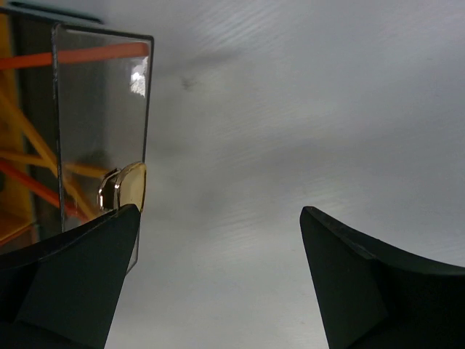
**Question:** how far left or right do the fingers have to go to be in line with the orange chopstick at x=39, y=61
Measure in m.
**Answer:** Roughly 0.111 m to the left for the orange chopstick at x=39, y=61.

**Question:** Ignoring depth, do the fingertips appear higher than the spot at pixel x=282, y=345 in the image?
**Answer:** Yes.

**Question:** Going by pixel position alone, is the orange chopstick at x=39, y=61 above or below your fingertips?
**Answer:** The orange chopstick at x=39, y=61 appears above the fingertips in the photo.

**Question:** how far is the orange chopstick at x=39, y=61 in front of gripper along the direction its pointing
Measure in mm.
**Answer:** Around 82 mm forward.

